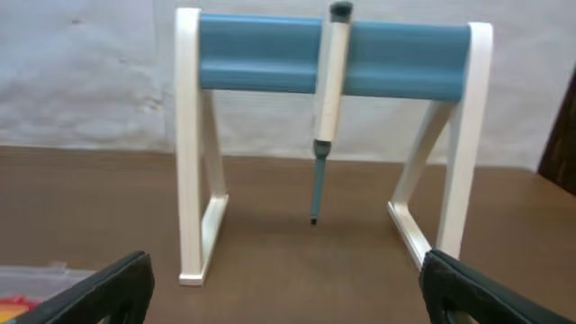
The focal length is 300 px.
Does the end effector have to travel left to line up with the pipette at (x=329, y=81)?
no
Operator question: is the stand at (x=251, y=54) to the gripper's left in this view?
yes
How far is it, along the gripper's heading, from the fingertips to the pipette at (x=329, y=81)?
20.6 cm
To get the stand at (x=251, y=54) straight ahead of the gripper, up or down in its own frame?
up
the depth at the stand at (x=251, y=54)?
29.3 cm
